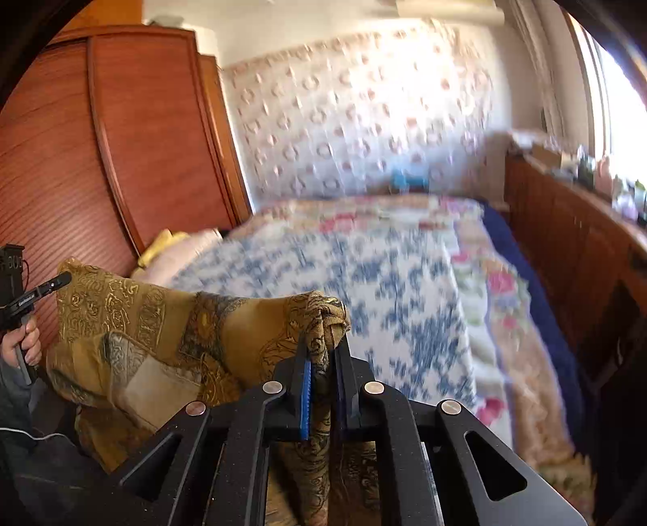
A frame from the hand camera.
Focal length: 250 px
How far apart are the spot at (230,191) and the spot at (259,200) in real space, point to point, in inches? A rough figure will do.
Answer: 39 inches
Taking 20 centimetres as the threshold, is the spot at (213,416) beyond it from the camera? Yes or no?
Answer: no
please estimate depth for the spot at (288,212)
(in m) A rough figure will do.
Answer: 1.48 metres
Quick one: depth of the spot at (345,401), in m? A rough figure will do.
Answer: 0.07 metres
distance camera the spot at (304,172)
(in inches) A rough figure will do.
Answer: 84 inches
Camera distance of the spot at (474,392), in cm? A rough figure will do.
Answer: 21 centimetres
